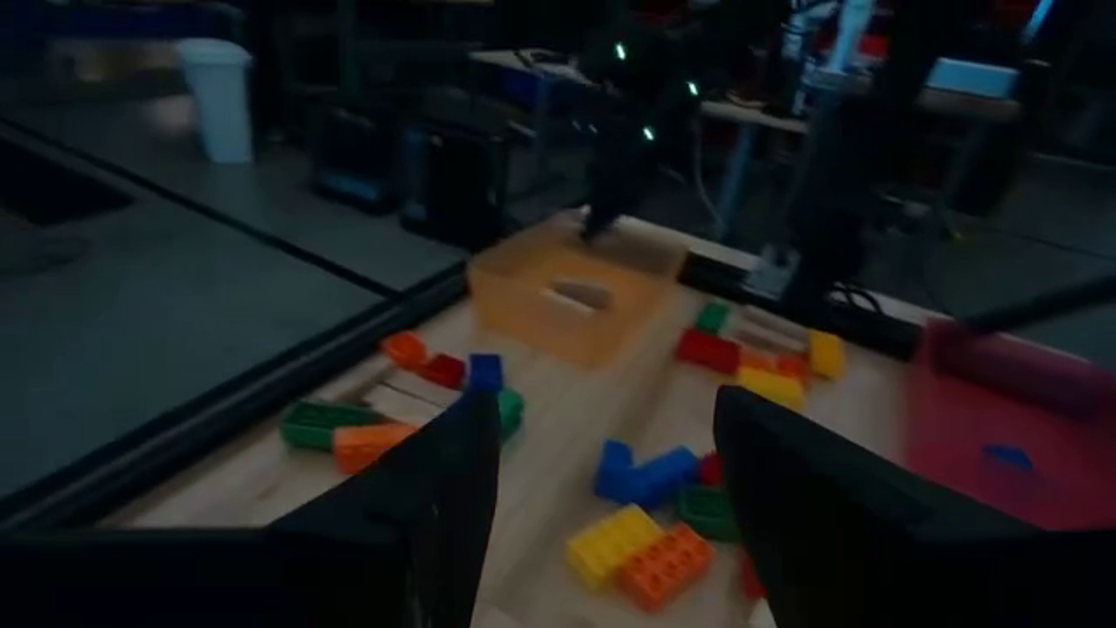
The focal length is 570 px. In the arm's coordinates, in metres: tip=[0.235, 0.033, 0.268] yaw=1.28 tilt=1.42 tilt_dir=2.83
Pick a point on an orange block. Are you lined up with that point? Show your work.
Orange block: pixel (668, 566)
Where the gripper would land, going straight down: below the picture
Offset right in the picture ≈ 0.104 m
Offset up in the picture ≈ 0.168 m
Picture right, in the arm's axes = (cos(yaw), sin(yaw)) = (cos(1.28), sin(1.28)) = (0.287, 0.958)
Picture up, in the arm's axes = (-sin(yaw), cos(yaw)) = (-0.958, 0.287)
Move = offset right × picture right + offset up × picture up = 0.104 × (0.287, 0.958) + 0.168 × (-0.958, 0.287) = (-0.131, 0.148) m
New position = tip + move = (0.235, 0.033) + (-0.131, 0.148) = (0.104, 0.181) m
Distance to move = √((-0.131)² + 0.148²) = 0.198 m
Lined up (within 0.02 m)? 0.198 ≥ 0.02, so no
